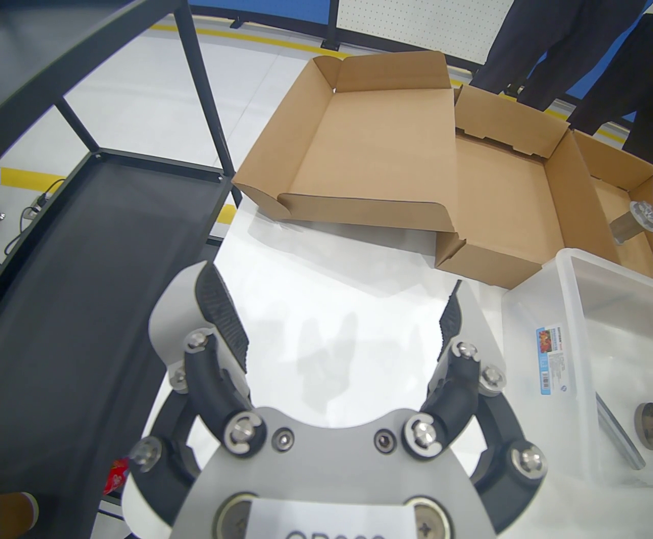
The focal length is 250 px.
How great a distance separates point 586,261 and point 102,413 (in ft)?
2.131

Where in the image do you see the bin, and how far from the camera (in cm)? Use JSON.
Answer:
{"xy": [566, 306], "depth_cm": 19.7}

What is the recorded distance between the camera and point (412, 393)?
0.794 feet

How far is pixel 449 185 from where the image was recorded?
0.911 ft

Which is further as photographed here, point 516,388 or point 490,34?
point 490,34

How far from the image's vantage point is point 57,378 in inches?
14.37

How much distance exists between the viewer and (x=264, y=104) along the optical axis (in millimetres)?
1316

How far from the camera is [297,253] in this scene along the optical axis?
0.990ft

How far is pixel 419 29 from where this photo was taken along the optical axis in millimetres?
1369

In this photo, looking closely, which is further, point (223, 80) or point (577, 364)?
point (223, 80)

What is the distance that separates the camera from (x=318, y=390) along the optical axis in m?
0.239

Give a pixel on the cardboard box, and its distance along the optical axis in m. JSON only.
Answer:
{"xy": [387, 153], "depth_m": 0.323}

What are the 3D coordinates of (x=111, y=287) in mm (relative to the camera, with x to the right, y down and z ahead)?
(-384, 27, 430)

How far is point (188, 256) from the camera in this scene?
46.4cm

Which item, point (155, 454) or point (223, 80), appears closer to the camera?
point (155, 454)

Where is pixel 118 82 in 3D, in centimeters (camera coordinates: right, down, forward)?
(-121.3, -112.9, 134.0)

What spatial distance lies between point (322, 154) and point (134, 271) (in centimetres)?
40.0

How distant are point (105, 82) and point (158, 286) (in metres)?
1.790

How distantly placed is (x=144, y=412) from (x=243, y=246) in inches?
12.42
